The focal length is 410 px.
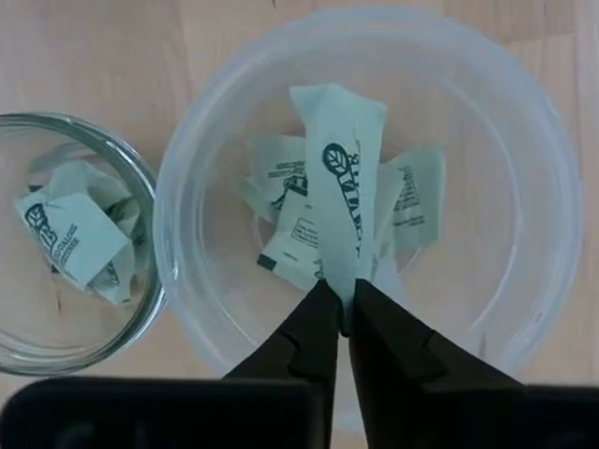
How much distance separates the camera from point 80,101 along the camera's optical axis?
0.15 meters

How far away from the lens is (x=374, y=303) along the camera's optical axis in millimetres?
88

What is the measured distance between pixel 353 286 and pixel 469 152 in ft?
0.28

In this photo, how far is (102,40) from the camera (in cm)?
14.4

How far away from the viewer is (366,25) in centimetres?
9.9

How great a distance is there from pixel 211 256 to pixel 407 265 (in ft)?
0.24

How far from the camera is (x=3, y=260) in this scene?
15.1cm

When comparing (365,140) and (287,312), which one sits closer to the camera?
(365,140)

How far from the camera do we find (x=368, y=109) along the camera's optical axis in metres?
0.11

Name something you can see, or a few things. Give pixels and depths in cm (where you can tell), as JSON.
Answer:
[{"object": "packet", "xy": [335, 175], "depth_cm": 10.8}, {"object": "bin", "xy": [538, 162]}, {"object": "packets", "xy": [278, 187], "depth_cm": 14.0}]

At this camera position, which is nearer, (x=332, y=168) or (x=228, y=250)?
(x=332, y=168)

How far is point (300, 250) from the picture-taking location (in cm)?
14.6

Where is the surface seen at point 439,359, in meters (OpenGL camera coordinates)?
(0.022, -0.021, -0.064)

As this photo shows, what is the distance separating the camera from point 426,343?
2.73 inches

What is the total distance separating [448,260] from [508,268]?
24 mm

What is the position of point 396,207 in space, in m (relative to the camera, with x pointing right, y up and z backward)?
(0.034, 0.006, -0.145)

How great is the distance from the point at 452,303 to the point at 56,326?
155mm

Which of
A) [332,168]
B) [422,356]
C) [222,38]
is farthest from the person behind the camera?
[222,38]
